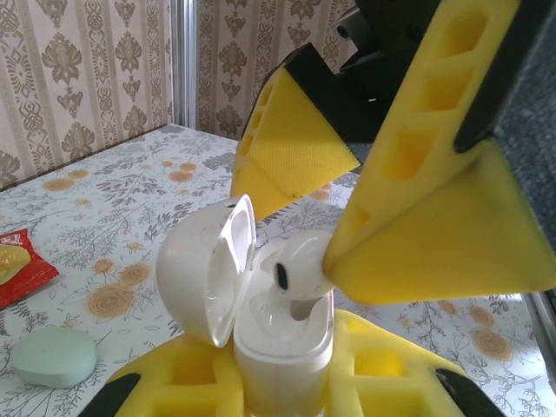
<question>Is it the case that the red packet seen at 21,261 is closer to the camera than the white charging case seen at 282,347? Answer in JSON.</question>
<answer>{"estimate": false}</answer>
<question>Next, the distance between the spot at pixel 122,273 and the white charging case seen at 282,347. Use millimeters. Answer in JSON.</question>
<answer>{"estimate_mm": 362}</answer>
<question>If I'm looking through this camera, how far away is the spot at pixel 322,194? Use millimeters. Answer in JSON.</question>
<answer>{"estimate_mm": 597}</answer>
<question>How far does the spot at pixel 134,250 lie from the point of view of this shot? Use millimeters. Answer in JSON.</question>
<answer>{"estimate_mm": 408}</answer>
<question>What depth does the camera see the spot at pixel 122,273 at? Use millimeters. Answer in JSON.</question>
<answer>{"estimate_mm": 374}</answer>
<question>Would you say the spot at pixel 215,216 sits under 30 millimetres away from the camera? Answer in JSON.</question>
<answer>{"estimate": false}</answer>
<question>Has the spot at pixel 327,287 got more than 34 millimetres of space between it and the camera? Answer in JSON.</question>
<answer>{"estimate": true}</answer>
